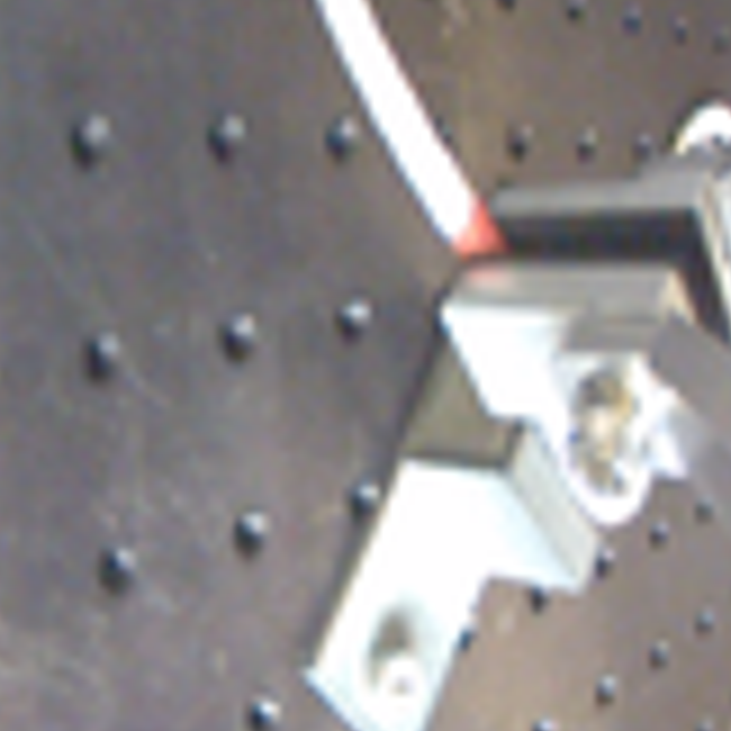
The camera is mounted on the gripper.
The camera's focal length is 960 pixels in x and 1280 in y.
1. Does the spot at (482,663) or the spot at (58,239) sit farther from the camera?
the spot at (482,663)
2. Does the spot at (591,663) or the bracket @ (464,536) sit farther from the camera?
the spot at (591,663)
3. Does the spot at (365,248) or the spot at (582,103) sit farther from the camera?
the spot at (582,103)
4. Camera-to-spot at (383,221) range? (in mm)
172 mm
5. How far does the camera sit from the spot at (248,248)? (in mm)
153 mm
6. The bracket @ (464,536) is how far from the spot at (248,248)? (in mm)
59 mm
